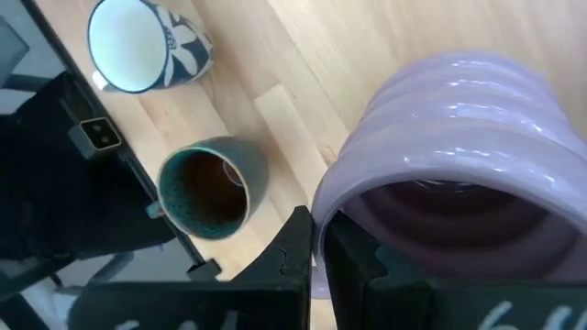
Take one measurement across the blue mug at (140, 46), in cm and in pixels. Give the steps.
Physical size ≈ 12.1 cm
Opposite edges: (89, 46), (212, 46)
Apparent size = 212 - 89 = 123 px
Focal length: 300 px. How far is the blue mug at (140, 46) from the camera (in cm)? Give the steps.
Distance = focal length * physical size / apparent size = 300 * 12.1 / 123 = 29.5 cm
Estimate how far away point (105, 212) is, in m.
0.72
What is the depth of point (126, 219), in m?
0.71
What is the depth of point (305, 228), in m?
0.08
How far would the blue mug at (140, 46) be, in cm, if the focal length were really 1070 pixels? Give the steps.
Distance = focal length * physical size / apparent size = 1070 * 12.1 / 123 = 105.3 cm
